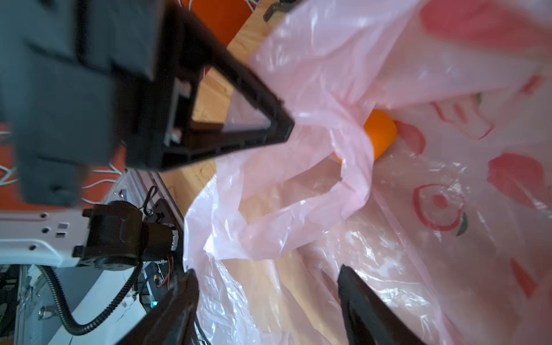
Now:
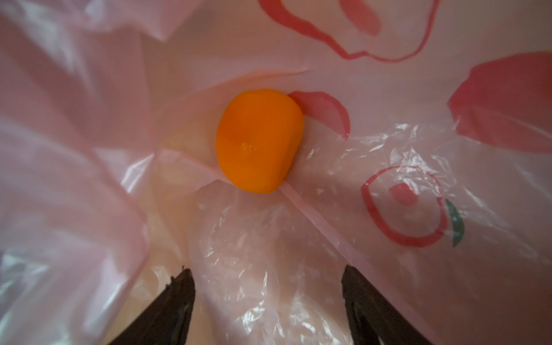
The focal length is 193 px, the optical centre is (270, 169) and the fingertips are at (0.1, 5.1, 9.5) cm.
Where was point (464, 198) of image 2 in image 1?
[474, 214]
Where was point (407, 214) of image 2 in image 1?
[436, 212]
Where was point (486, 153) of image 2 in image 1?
[496, 196]
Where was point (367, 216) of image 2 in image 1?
[411, 205]
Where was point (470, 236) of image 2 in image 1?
[468, 234]
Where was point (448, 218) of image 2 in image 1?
[460, 221]
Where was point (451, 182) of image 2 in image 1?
[471, 204]
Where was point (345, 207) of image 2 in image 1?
[397, 196]
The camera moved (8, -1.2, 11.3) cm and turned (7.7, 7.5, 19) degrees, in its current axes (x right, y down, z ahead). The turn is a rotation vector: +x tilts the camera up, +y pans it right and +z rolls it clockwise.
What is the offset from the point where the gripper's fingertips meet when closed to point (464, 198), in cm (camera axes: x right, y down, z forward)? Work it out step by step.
Match in image 1: (474, 214)
Lens distortion: small, but non-square pixels can throw off triangulation
Estimated depth ≈ 11.9 cm
Right of the camera = (x - centre x) × depth / focal length = (464 - 270) × 11.9 / 193 = 12.0 cm
Down from the camera = (y - centre y) × depth / focal length = (198 - 169) × 11.9 / 193 = 1.8 cm
From the fingertips = (right, down, depth) - fingertips = (12.0, 1.8, 11.9) - (0.1, 5.1, 9.5) = (11.9, -3.3, 2.4) cm
Would closing now pinch that exact spot? no
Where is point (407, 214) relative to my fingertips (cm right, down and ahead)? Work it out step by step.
Match in image 1: (436, 212)
Lens distortion: small, but non-square pixels can throw off triangulation
Estimated depth ≈ 13.0 cm
Right of the camera = (x - centre x) × depth / focal length = (407 - 270) × 13.0 / 193 = 9.2 cm
Down from the camera = (y - centre y) × depth / focal length = (214 - 169) × 13.0 / 193 = 3.0 cm
From the fingertips = (right, down, depth) - fingertips = (9.2, 3.0, 13.0) - (0.1, 5.1, 9.5) = (9.1, -2.1, 3.5) cm
Would closing now pinch that exact spot? no
